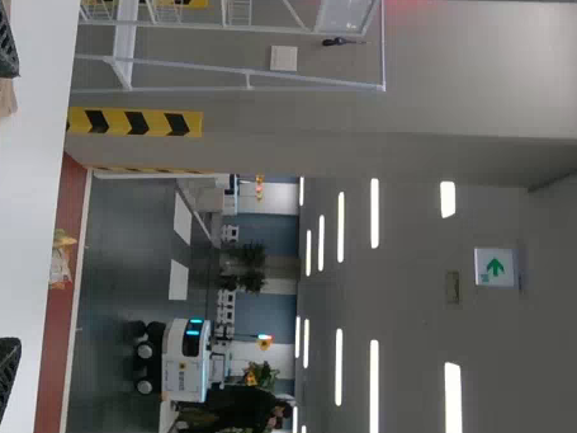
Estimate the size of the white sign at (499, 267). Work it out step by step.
Physical size ≈ 23.0 cm
Edge pixels: (476, 267), (514, 267)
Apparent size = 514 - 476 = 38 px
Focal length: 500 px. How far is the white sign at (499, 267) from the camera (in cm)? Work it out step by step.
Distance = focal length * physical size / apparent size = 500 * 23.0 / 38 = 302.6 cm
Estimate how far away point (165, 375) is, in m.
4.78
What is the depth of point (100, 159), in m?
2.85
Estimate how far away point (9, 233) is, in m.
0.50
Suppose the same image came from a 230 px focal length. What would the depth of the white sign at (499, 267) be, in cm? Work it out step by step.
Distance = focal length * physical size / apparent size = 230 * 23.0 / 38 = 139.2 cm
